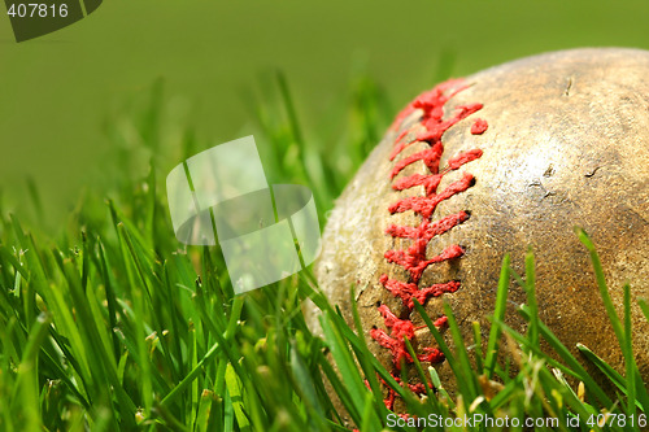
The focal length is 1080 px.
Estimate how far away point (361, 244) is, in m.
0.169
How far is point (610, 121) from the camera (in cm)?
15.8
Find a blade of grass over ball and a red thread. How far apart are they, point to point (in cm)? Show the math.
Blade of grass over ball: at (365, 354), depth ≈ 15.1 cm
Red thread: at (425, 212), depth ≈ 16.1 cm
Difference across the image ≈ 2.2 cm
Depth difference = 16.1 - 15.1 = 1.0 cm
Total distance = √(difference across the image² + depth difference²) = √(2.2² + 1.0²) = 2.4 cm
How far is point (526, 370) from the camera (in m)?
0.139
